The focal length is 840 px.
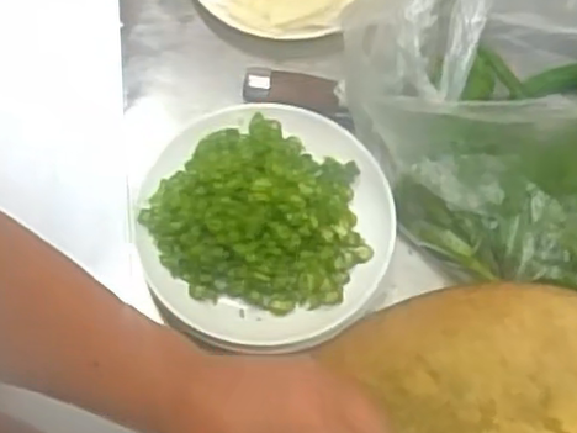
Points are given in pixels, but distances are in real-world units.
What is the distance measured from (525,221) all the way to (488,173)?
4.3 centimetres

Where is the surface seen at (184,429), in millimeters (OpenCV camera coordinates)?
(-58, 118, 454)

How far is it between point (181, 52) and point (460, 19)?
29.2 centimetres

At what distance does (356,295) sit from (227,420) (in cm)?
20.4

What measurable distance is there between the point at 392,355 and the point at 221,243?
5.96 inches

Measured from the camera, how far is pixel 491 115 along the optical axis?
53.9 cm

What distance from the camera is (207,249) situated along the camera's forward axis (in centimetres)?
62.6

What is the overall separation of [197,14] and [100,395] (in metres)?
0.412

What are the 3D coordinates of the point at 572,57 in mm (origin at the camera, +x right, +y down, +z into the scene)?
(231, -129, 739)

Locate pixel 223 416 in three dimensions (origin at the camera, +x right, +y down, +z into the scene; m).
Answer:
(-0.036, 0.109, 0.450)

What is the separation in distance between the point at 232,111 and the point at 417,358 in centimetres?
24.8

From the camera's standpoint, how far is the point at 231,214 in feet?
2.051

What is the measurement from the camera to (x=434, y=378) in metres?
0.555

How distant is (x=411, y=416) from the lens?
0.540 metres

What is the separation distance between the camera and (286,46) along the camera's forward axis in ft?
2.453

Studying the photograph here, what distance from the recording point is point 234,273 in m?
0.626

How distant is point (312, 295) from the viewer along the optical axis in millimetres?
625

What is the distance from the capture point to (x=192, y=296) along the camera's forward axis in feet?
2.068
